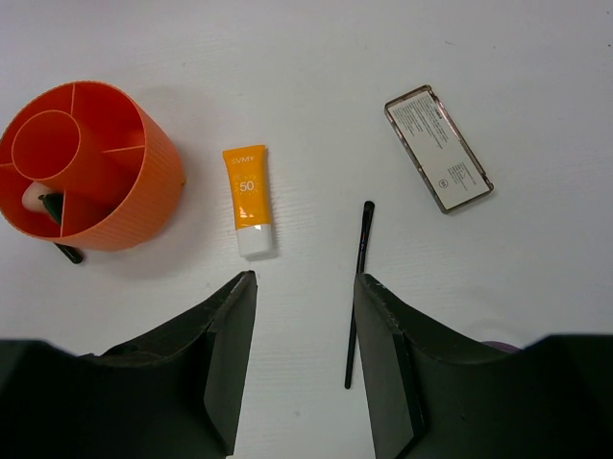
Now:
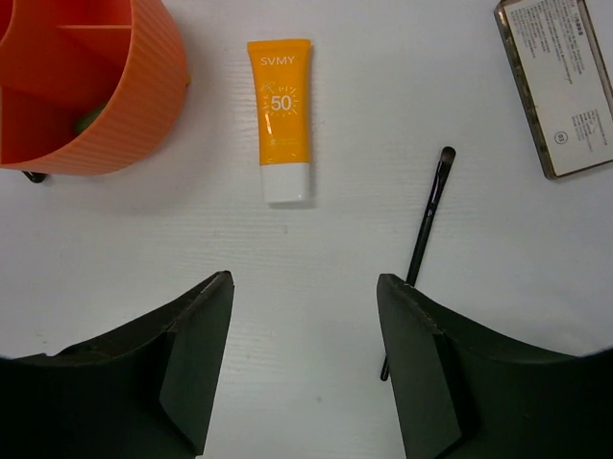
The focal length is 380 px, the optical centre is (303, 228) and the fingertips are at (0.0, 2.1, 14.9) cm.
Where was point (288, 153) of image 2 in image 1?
[255, 218]
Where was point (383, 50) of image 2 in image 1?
[315, 145]
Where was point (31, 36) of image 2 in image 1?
[86, 158]
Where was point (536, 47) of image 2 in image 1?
[413, 129]
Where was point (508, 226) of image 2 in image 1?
[422, 251]
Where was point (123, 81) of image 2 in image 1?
[139, 177]
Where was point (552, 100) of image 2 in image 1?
[432, 160]
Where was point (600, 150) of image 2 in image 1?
[472, 188]
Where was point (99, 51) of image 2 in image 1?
[124, 164]
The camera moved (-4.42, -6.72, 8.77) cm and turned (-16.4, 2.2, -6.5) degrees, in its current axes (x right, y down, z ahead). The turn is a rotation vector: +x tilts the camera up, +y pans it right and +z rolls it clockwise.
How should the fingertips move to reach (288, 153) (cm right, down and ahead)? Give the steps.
Same point in image 1: (255, 218)
Lens distortion: small
Without the rotation = (255, 218) rotated by (16.4, -2.2, 6.5) degrees = (245, 98)
Shift in y = 98 - 153 = -55 px
Pixels from centre = 98 - 228 = -130 px
Depth = (focal length * move down - pixels from centre * move ahead) / shift = (380 * (-6.72) - (-130) * 8.77) / (-55) = (-2553.6 - (-1140.1)) / (-55) = -1413.5 / (-55) = 25.7 cm
Right of the camera = (x - centre x) * depth / focal length = (288 - 303) * 25.7 / 380 = -1.0 cm
Down from the camera = (y - centre y) * depth / focal length = (153 - 228) * 25.7 / 380 = -5.1 cm
Offset = (right, down, depth) - fingertips = (-1.0, -5.1, 25.7) - (0.0, 2.1, 14.9) = (-1.0, -7.2, 10.8) cm
Between the fingers? no
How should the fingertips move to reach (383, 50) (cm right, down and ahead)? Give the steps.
Same point in image 1: (315, 145)
Lens distortion: small
Without the rotation = (315, 145) rotated by (16.4, -2.2, 6.5) degrees = (318, 22)
Shift in x = 318 - 383 = -65 px
Pixels from centre = 318 - 303 = 15 px
Depth = (focal length * move right - pixels from centre * move ahead) / shift = (380 * (-4.42) - 15 * 8.77) / (-65) = (-1679.6 - 131.55) / (-65) = -1811.15 / (-65) = 27.9 cm
Right of the camera ~ 6.0 cm
Down from the camera ~ -13.1 cm
Offset = (right, down, depth) - fingertips = (6.0, -13.1, 27.9) - (0.0, 2.1, 14.9) = (6.0, -15.2, 13.0) cm
Between the fingers? no
